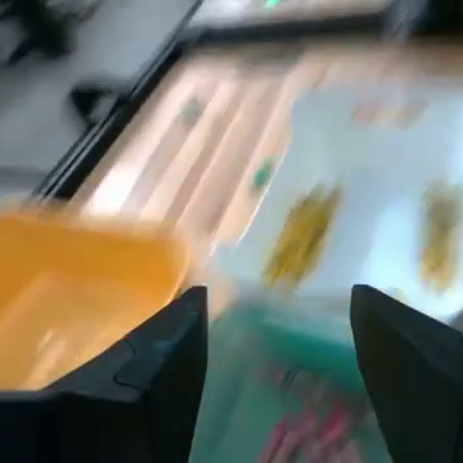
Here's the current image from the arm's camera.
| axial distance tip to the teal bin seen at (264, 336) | 0.12 m |
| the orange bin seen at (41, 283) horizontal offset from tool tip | left: 0.19 m |
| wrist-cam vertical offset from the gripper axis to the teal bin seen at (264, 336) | down: 0.09 m |
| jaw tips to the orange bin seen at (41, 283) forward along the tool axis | 0.23 m |
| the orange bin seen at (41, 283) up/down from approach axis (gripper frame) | down: 0.11 m |
